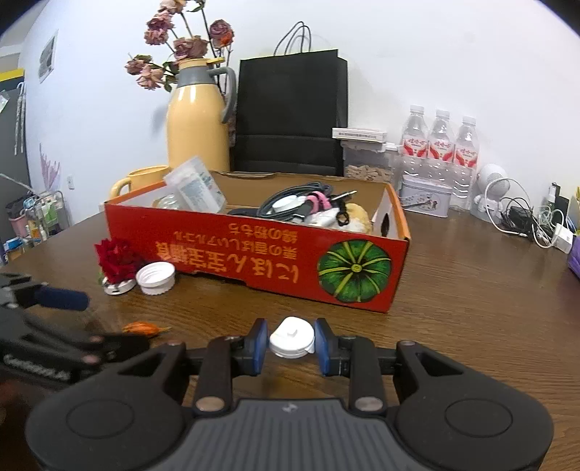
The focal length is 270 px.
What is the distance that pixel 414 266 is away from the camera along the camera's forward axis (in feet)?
0.99

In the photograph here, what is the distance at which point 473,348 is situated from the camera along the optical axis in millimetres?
182

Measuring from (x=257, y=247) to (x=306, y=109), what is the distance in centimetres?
43.0

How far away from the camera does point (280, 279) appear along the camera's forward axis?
238 millimetres

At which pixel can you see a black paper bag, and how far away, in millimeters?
[290,116], 536 millimeters

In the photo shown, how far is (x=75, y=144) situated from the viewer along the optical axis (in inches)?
41.43

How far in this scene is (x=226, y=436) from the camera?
45mm

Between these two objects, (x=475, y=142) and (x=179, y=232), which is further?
(x=475, y=142)

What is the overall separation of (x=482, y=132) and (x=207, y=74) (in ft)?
2.09

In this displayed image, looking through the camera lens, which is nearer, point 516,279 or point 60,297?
point 60,297

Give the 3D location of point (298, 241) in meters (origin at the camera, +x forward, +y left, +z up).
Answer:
(0.213, -0.006, 0.016)

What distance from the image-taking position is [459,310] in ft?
0.75

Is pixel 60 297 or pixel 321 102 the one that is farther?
pixel 321 102

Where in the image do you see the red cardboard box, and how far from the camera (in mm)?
[276, 253], 225 mm

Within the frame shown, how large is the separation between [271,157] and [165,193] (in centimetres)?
29.9

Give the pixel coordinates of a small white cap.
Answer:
[292,337]

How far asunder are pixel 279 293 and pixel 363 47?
62.5cm

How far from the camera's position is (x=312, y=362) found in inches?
7.11

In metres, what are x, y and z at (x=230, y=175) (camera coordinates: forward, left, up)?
(0.446, 0.105, 0.149)

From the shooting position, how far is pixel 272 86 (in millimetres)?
521
